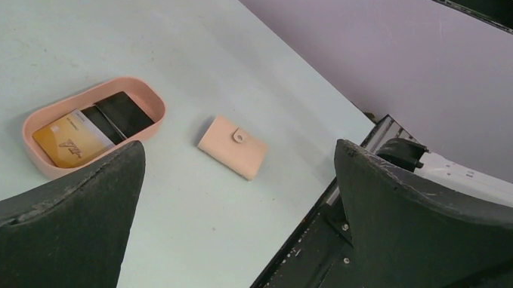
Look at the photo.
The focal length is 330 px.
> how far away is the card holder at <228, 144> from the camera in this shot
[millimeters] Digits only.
533
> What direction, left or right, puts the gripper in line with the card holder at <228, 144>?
left
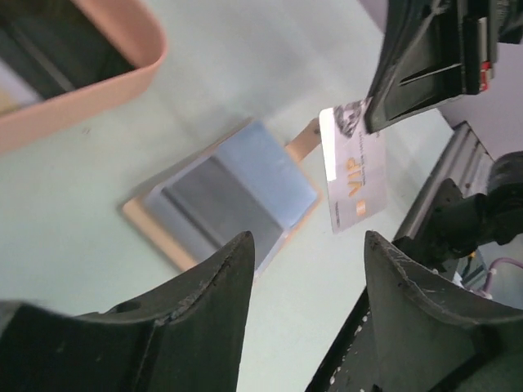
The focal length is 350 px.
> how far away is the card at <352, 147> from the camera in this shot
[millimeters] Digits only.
233
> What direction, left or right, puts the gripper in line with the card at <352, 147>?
right
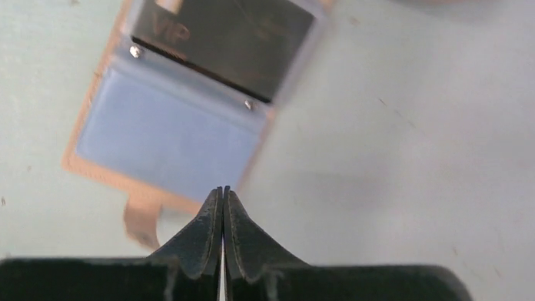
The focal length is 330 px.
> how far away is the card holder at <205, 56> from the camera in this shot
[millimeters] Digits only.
177
